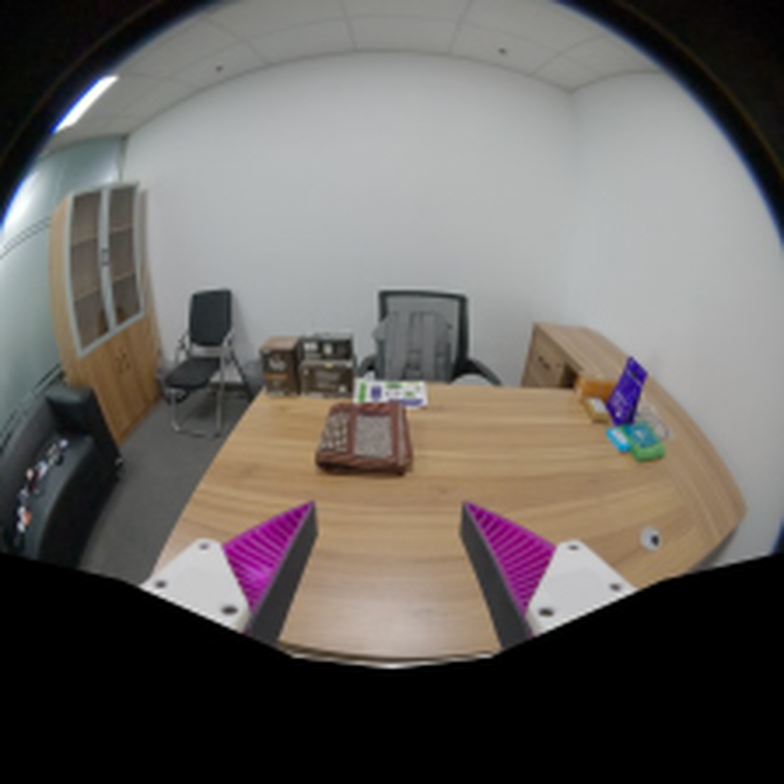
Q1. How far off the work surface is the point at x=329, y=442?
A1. ~4 cm.

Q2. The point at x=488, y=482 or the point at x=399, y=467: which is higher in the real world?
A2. The point at x=399, y=467.

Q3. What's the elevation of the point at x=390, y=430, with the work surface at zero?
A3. ~4 cm.

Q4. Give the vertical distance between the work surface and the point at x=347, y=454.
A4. ~3 cm.

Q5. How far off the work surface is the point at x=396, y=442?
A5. ~4 cm.

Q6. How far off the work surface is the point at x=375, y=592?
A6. ~0 cm.

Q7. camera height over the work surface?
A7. ~45 cm.

